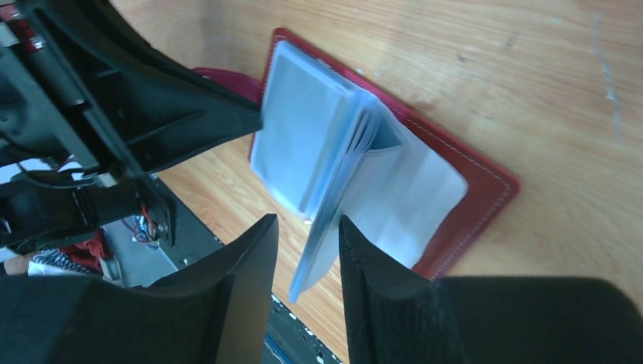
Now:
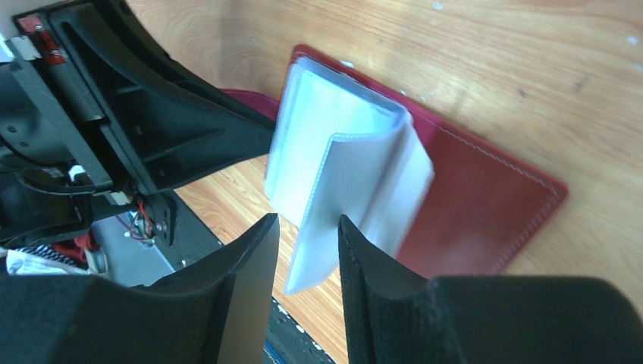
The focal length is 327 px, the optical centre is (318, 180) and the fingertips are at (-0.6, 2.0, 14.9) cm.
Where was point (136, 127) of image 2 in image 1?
[118, 111]
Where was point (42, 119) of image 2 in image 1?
[28, 106]
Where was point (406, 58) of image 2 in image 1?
[358, 37]
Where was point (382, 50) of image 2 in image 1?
[338, 32]
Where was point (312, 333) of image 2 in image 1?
[305, 320]
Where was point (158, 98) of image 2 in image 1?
[136, 81]
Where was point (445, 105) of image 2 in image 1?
[396, 79]
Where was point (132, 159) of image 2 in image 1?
[116, 142]
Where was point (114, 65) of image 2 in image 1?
[88, 49]
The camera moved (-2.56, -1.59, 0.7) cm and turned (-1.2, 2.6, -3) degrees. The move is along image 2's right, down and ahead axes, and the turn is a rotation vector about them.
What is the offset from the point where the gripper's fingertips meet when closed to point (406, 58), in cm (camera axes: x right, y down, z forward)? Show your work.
Same point in image 1: (358, 37)
Lens distortion: small
With the camera's turn undone = (358, 37) rotated by (1.2, -2.6, 3) degrees = (351, 31)
Parallax in x = 351 - 406 = -55 px
Pixels from centre = 351 - 318 = 33 px
Depth = (focal length * move right - pixels from centre * move ahead) / parallax = (327 * (-2.56) - 33 * 0.7) / (-55) = (-837.12 - 23.1) / (-55) = -860.22 / (-55) = 15.6 cm
Right of the camera = (x - centre x) * depth / focal length = (406 - 318) * 15.6 / 327 = 4.2 cm
Down from the camera = (y - centre y) * depth / focal length = (58 - 180) * 15.6 / 327 = -5.8 cm
From the fingertips = (right, down, depth) - fingertips = (4.2, -5.8, 15.6) - (-0.6, 2.0, 14.9) = (4.8, -7.8, 0.7) cm
Would the fingertips close on that exact spot? no
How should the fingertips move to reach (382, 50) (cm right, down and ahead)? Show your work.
Same point in image 1: (338, 32)
Lens distortion: small
With the camera's turn undone = (338, 32) rotated by (1.2, -2.6, 3) degrees = (331, 25)
Parallax in x = 331 - 382 = -51 px
Pixels from centre = 331 - 318 = 13 px
Depth = (focal length * move right - pixels from centre * move ahead) / parallax = (327 * (-2.56) - 13 * 0.7) / (-51) = (-837.12 - 9.1) / (-51) = -846.22 / (-51) = 16.6 cm
Right of the camera = (x - centre x) * depth / focal length = (382 - 318) * 16.6 / 327 = 3.2 cm
Down from the camera = (y - centre y) * depth / focal length = (50 - 180) * 16.6 / 327 = -6.6 cm
From the fingertips = (right, down, depth) - fingertips = (3.2, -6.6, 16.6) - (-0.6, 2.0, 14.9) = (3.8, -8.6, 1.7) cm
Would the fingertips close on that exact spot? no
